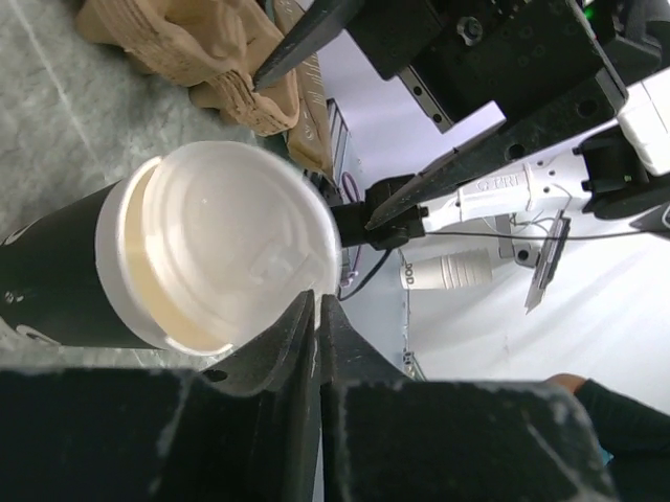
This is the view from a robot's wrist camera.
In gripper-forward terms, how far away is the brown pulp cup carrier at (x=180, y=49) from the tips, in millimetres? about 182 mm
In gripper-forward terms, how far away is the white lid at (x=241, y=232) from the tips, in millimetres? about 29 mm
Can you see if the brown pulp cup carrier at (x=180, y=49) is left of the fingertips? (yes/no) yes
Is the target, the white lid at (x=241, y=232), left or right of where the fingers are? left
